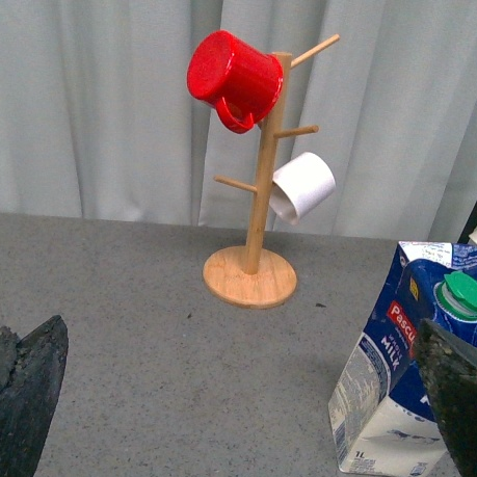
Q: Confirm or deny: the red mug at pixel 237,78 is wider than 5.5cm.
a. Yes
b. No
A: a. Yes
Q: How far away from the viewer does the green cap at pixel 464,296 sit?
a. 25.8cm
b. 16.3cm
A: a. 25.8cm
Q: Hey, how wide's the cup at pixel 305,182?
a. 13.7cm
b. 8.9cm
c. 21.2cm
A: b. 8.9cm
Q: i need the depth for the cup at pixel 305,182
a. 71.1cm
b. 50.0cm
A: b. 50.0cm
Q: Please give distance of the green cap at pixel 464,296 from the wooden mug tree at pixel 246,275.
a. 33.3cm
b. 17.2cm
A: a. 33.3cm
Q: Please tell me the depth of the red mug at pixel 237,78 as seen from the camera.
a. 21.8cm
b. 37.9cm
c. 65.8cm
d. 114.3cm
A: b. 37.9cm
